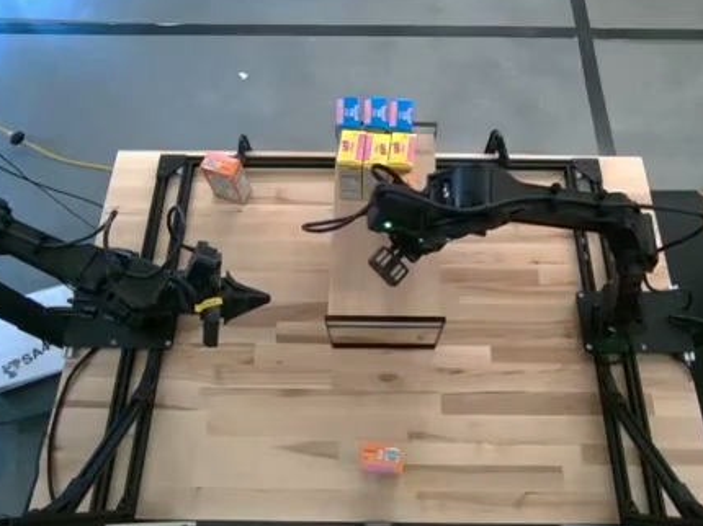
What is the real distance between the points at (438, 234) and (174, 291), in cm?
39.2
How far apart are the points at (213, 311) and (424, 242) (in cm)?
31.1
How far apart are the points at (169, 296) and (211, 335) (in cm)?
9.5
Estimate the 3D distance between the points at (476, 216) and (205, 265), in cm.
39.2
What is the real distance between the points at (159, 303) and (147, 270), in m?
0.084
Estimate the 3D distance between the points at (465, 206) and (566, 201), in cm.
12.8
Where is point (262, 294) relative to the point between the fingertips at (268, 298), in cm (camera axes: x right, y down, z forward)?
-0.9, -0.6, -0.6
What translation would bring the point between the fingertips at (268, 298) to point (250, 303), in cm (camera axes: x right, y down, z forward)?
-2.5, 0.6, -1.8
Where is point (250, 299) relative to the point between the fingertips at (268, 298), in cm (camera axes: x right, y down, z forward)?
-2.4, 0.0, -2.1
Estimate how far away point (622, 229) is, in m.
0.638
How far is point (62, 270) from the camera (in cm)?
74.6
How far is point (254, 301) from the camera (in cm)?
81.3
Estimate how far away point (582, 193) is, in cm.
64.1
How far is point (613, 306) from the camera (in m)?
0.890
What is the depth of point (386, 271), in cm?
75.2
